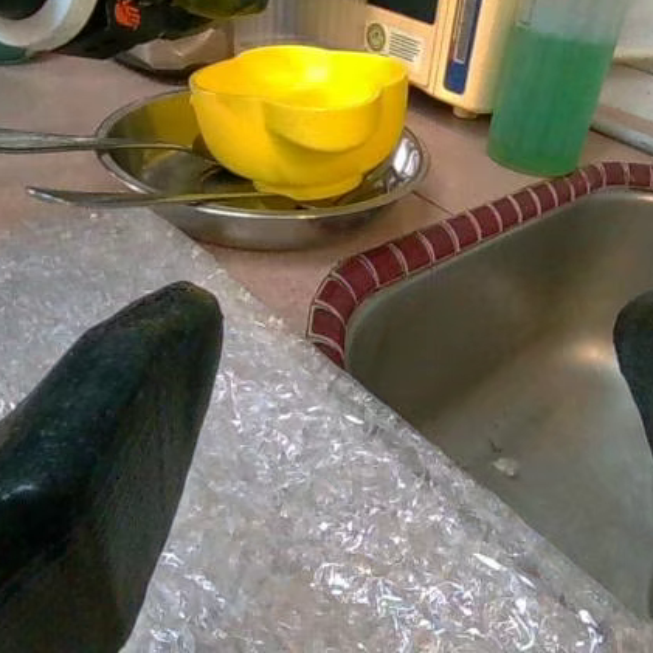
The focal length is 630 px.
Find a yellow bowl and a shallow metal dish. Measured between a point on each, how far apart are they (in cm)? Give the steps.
Yellow bowl: at (298, 112), depth ≈ 24.8 cm
Shallow metal dish: at (380, 179), depth ≈ 32.6 cm
Offset in the image plane ≈ 3.8 cm
Depth offset = 32.6 − 24.8 = 7.8 cm
Straight-line distance = √(offset in the image plane² + depth offset²) = √(3.8² + 7.8²) = 8.7 cm
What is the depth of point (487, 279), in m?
0.357
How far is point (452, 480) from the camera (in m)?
0.162
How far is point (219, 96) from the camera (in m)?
0.268
